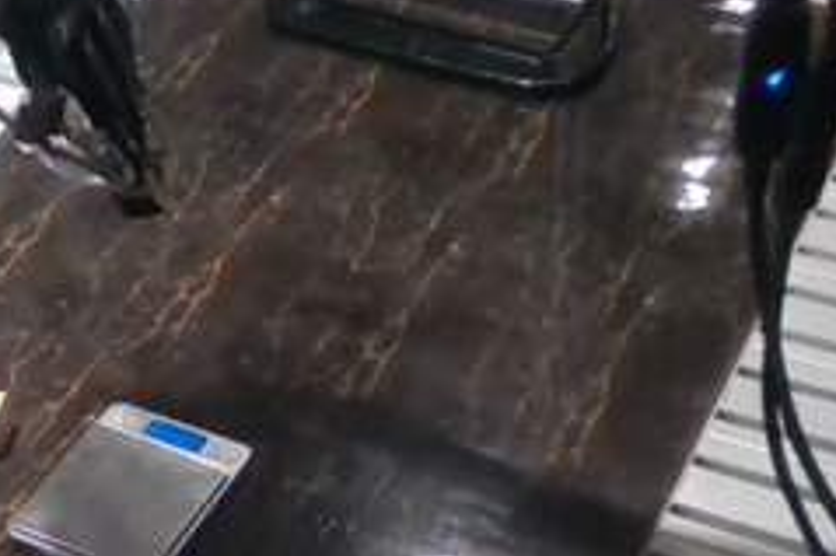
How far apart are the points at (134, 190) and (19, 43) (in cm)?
10.8
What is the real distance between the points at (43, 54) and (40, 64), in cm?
0.5
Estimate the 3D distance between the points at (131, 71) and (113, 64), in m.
0.02
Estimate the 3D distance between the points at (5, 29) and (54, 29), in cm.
2.6
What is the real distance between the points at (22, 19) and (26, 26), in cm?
0.4
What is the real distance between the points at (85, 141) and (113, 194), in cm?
5.9
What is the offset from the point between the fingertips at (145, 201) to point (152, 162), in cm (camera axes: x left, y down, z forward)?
-0.5, -1.8, -1.2
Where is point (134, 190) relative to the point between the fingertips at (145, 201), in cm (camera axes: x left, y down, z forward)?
0.2, -0.1, -2.4
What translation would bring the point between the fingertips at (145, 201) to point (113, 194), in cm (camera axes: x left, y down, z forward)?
1.3, 0.1, -2.4
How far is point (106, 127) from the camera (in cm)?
79.5
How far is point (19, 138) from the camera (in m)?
0.75
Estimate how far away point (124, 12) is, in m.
0.82
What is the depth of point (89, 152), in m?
0.78
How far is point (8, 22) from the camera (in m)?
0.73
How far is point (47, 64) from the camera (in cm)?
74.9
